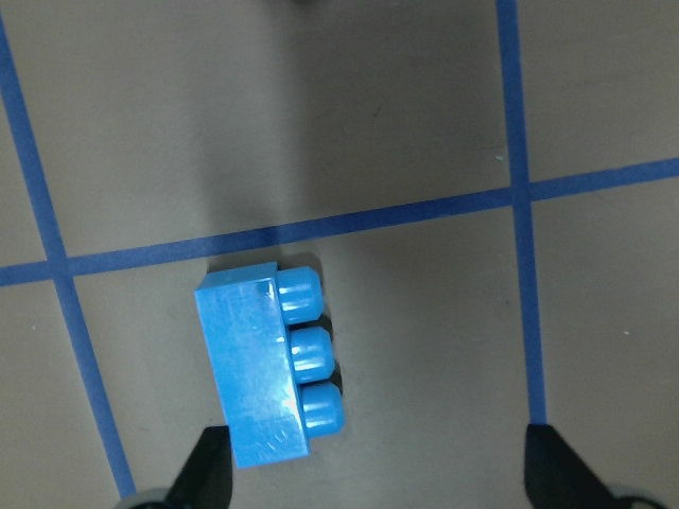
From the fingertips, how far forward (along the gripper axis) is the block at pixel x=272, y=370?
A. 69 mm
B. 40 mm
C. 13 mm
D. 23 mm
A
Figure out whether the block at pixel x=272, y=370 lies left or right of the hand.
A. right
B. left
B
